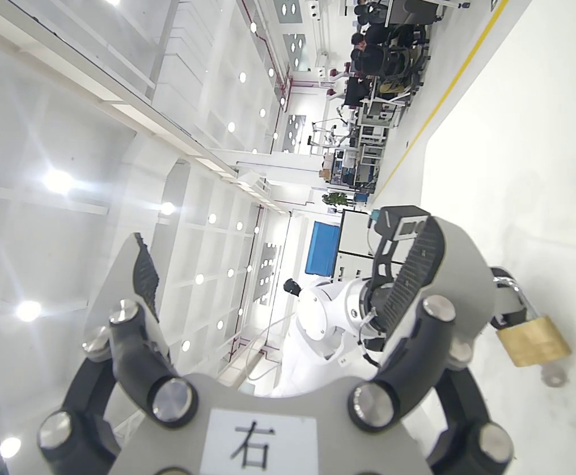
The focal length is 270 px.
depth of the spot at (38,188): 8.0ft.
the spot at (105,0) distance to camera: 8.3ft.
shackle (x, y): (519,293)
